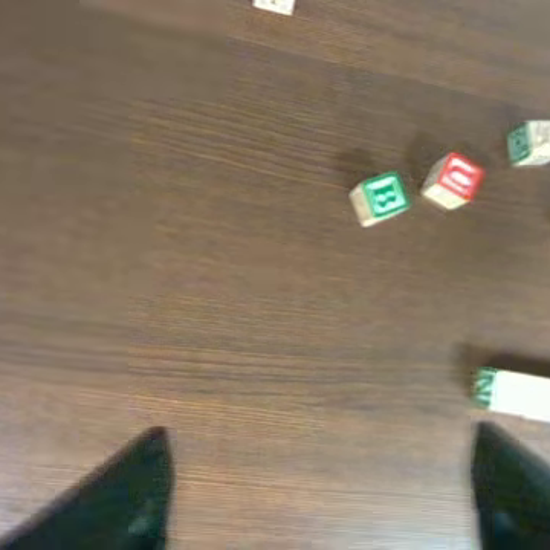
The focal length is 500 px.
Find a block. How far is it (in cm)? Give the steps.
Location: (454, 177)
Edges: (440, 206), (464, 158)
Apparent size = √((464 − 440)² + (206 − 158)²) = 54 px
Real size ≈ 4.1 cm
Depth = focal length × real size ÷ apparent size = 500 × 4.1 ÷ 54 = 38.0 cm
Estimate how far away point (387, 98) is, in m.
0.415
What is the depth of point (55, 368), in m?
0.341
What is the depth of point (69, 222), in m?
0.354
